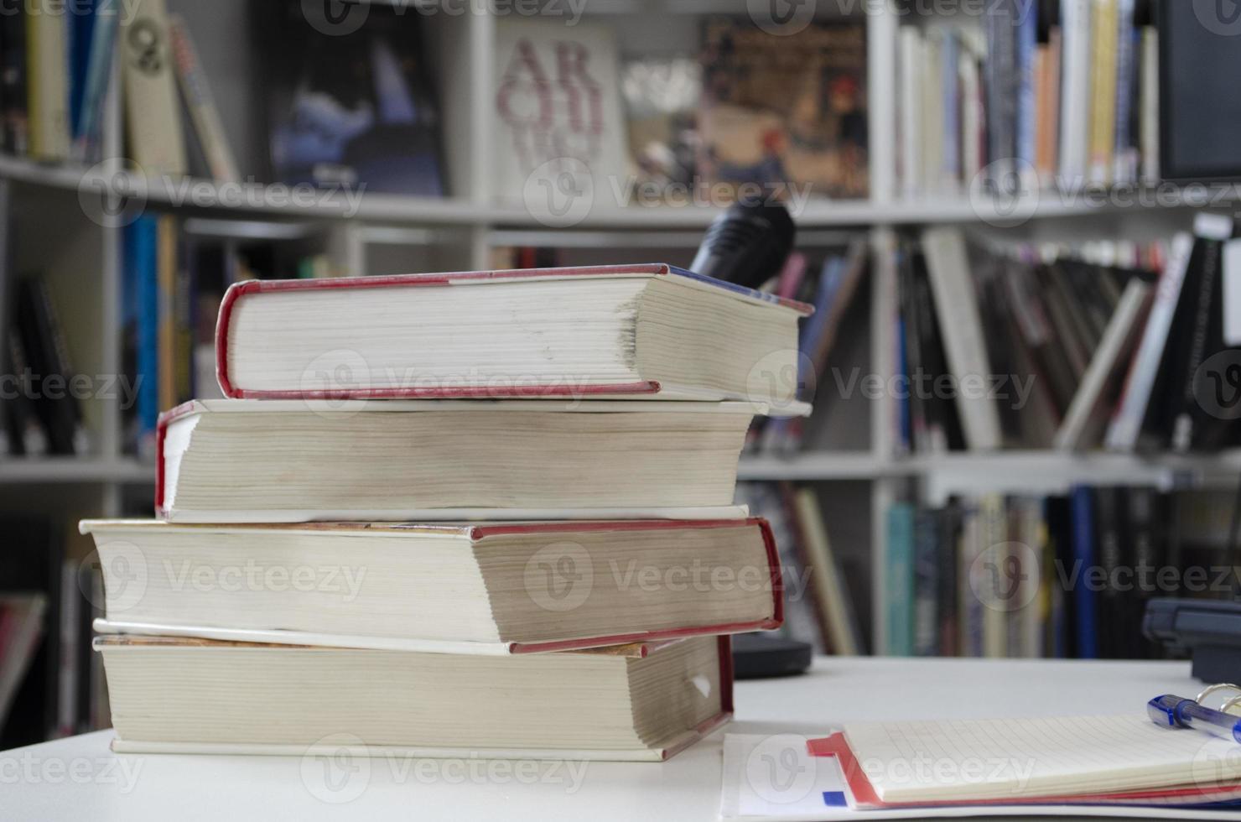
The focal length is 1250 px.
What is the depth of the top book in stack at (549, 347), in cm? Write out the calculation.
Edge pixels: (215, 324), (796, 339)
Physical span ≈ 25.4 cm
Span in pixels = √((796 − 215)² + (339 − 324)²) = 581 px
Distance = focal length × physical span ÷ span in pixels = 1250 × 25.4 ÷ 581 = 54.6 cm
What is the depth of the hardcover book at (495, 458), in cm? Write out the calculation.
Edge pixels: (158, 458), (741, 458)
Physical span ≈ 26.4 cm
Span in pixels = 741 − 158 = 583 px
Distance = focal length × physical span ÷ span in pixels = 1250 × 26.4 ÷ 583 = 56.6 cm
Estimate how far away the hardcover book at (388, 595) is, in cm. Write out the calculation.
Edge pixels: (105, 586), (781, 586)
Physical span ≈ 30.4 cm
Span in pixels = 781 − 105 = 676 px
Distance = focal length × physical span ÷ span in pixels = 1250 × 30.4 ÷ 676 = 56.2 cm
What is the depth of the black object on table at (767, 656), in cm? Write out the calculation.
Edge pixels: (731, 657), (813, 654)
Physical span ≈ 5.7 cm
Span in pixels = √((813 − 731)² + (657 − 654)²) = 82 px
Distance = focal length × physical span ÷ span in pixels = 1250 × 5.7 ÷ 82 = 86.9 cm
